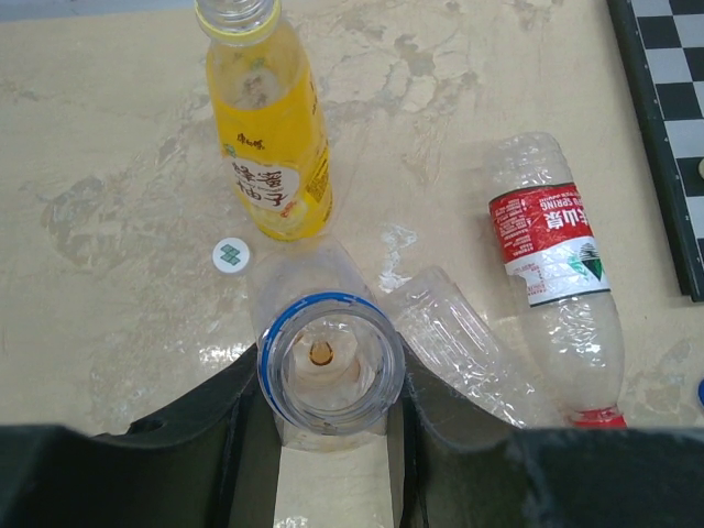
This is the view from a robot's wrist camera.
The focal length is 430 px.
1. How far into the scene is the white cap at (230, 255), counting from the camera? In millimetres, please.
331 millimetres
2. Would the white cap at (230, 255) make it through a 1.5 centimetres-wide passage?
No
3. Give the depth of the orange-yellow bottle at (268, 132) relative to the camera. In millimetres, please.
196 millimetres
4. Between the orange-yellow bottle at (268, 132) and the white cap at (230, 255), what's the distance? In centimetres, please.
16 centimetres
